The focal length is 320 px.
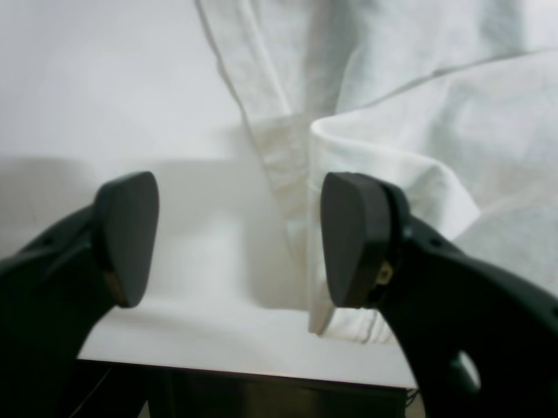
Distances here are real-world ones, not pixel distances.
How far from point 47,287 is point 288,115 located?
0.375 ft

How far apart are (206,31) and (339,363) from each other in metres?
0.18

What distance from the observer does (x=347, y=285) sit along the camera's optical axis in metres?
0.09

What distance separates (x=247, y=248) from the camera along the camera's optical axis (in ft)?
0.55

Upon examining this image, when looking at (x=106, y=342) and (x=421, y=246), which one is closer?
(x=421, y=246)

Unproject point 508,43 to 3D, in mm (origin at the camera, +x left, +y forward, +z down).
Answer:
(-87, 128, -63)

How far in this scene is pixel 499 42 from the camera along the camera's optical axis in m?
0.13

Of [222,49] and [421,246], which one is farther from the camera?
[222,49]

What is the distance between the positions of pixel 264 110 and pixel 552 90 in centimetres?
11.2

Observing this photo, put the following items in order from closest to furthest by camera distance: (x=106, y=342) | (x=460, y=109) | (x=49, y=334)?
(x=49, y=334), (x=460, y=109), (x=106, y=342)

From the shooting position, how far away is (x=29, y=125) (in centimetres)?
16.7

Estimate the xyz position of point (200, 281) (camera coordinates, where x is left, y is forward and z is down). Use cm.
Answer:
(4.5, 17.7, 4.2)

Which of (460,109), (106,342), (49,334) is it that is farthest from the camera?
(106,342)

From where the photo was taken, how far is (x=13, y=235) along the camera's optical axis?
0.624 ft

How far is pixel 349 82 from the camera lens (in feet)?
0.45

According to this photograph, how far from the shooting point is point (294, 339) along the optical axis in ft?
0.58

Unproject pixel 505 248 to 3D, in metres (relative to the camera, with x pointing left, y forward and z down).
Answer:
(-0.098, 0.147, 0.017)

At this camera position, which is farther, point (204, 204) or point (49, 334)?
point (204, 204)

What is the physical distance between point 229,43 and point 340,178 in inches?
3.47

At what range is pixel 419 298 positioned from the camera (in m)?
0.08

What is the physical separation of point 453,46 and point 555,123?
0.163 feet

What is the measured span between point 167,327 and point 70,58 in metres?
0.16

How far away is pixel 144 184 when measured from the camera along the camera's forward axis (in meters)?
0.10
